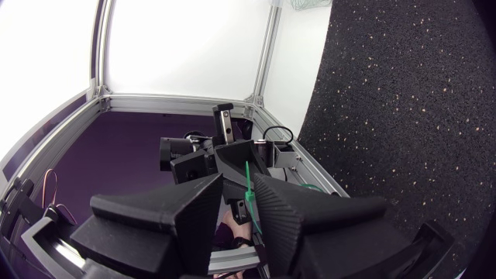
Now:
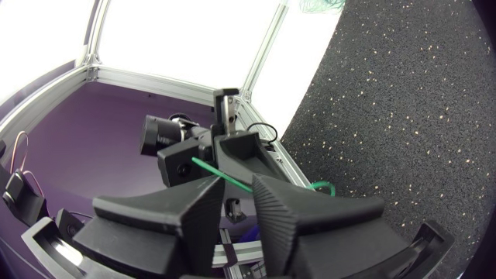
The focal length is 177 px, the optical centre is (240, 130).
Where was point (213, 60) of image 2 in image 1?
[220, 73]
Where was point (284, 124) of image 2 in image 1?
[298, 123]
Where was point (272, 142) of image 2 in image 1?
[290, 143]
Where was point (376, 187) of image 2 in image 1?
[393, 170]
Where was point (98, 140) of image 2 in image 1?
[121, 166]
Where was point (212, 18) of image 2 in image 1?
[211, 32]
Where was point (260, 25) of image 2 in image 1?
[258, 30]
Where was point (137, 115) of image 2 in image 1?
[155, 135]
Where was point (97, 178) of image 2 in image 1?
hidden
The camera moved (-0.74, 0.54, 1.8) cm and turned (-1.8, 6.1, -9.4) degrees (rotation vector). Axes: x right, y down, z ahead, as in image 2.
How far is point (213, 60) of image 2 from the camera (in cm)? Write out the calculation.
In image 1: (220, 73)
Lens distortion: small
With the camera's turn undone = (220, 73) rotated by (1.8, -6.1, 9.4) degrees = (211, 62)
Disparity in x = 211 − 213 = -2 px, too small to triangulate
Estimated depth ≈ 72.2 cm
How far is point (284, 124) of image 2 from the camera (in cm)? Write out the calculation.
In image 1: (298, 123)
Lens distortion: small
With the camera's turn undone = (298, 123) rotated by (1.8, -6.1, 9.4) degrees = (279, 126)
Disparity in x = 279 − 284 = -5 px, too small to triangulate
Estimated depth ≈ 54.7 cm
